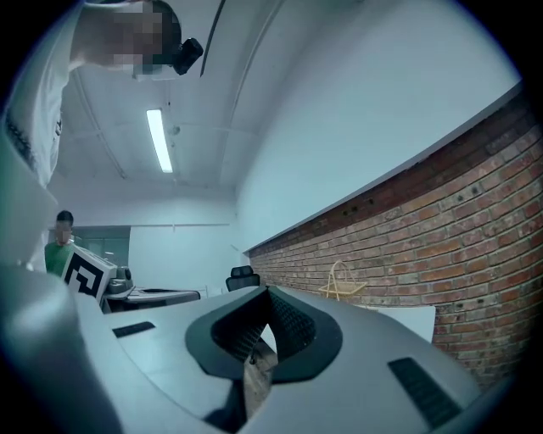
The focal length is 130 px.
**Question:** When you look at this picture and think about how far things are from the camera, which would you say is nearer, pixel x=149, y=199 or pixel x=361, y=178?
**Answer:** Pixel x=361, y=178.

**Question:** Straight-line distance, pixel x=232, y=256 to pixel x=204, y=136? Round it.
**Answer:** Around 8 ft.

**Question:** I need to know: is pixel x=155, y=180 nearer the camera than pixel x=293, y=208 is? True or false?
**Answer:** False.

**Question:** Quick one: pixel x=232, y=256 or pixel x=248, y=136, which is farther out from the camera?
**Answer:** Pixel x=232, y=256.

**Question:** Depth of pixel x=204, y=136 from the viewer? Round it.
**Answer:** Around 6 ft.

**Question:** Checking: how far is pixel x=361, y=178 from pixel x=155, y=180? Round it.
**Answer:** Around 12 ft.

**Question:** From pixel x=293, y=208, how far is pixel x=248, y=136? Round it.
**Answer:** Around 5 ft.

